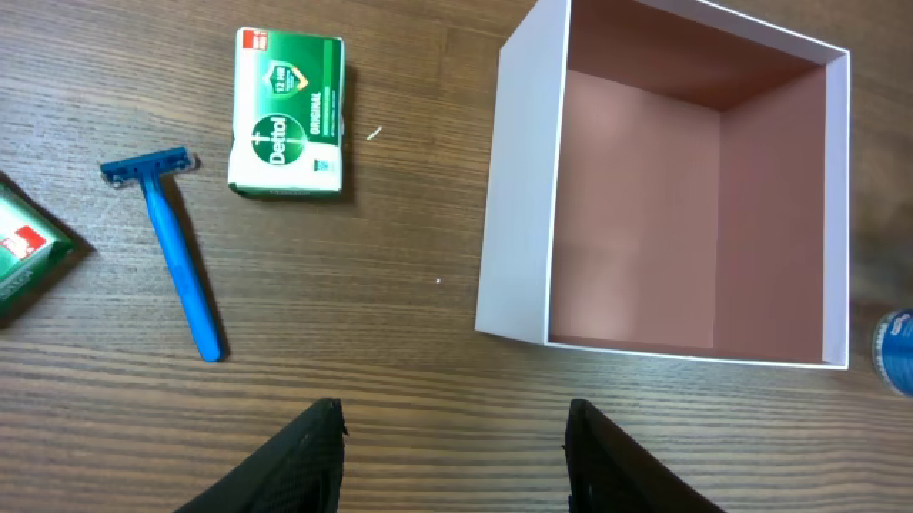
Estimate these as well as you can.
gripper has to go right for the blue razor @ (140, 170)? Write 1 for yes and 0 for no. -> 0
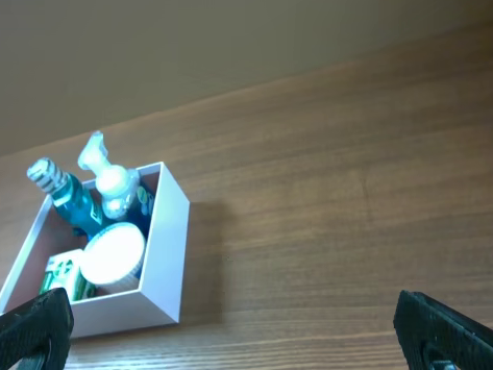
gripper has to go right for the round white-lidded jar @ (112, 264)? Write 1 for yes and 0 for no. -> 0
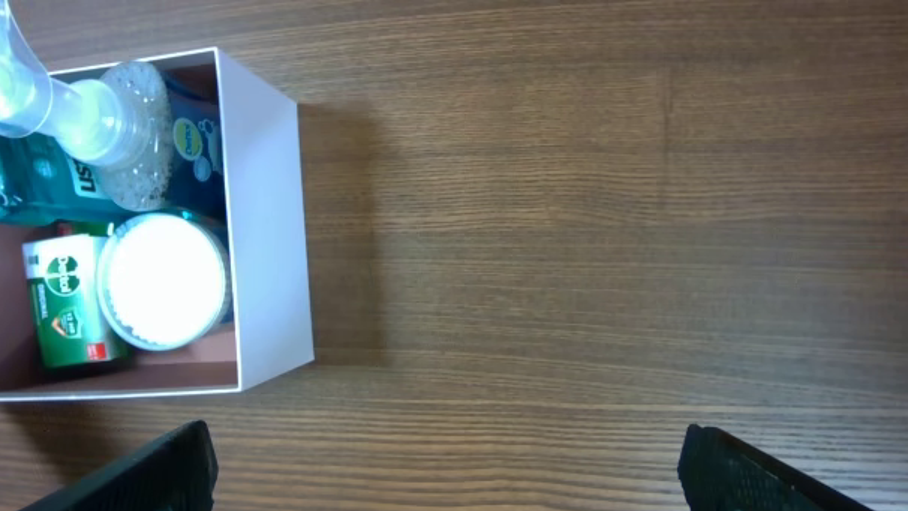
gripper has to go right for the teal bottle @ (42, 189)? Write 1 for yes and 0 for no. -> 0
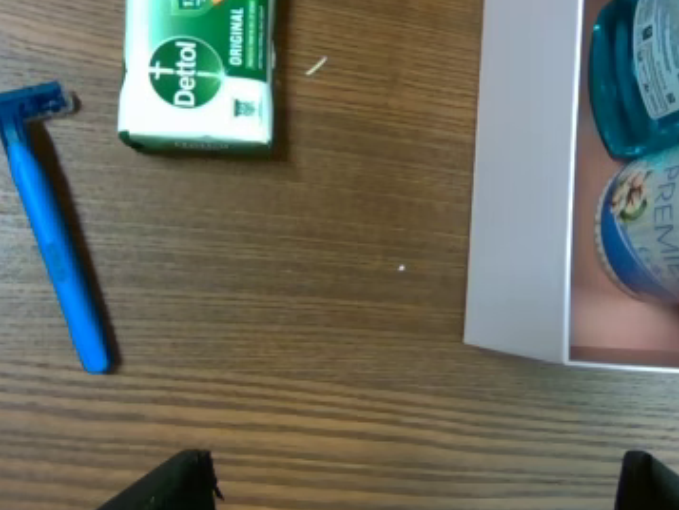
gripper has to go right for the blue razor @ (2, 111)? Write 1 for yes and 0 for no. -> 0
